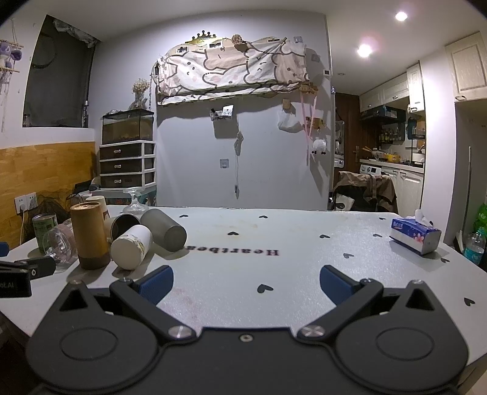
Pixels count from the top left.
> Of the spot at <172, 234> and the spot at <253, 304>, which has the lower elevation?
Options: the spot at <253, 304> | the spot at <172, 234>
the spot at <253, 304>
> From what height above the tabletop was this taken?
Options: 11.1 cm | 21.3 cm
21.3 cm
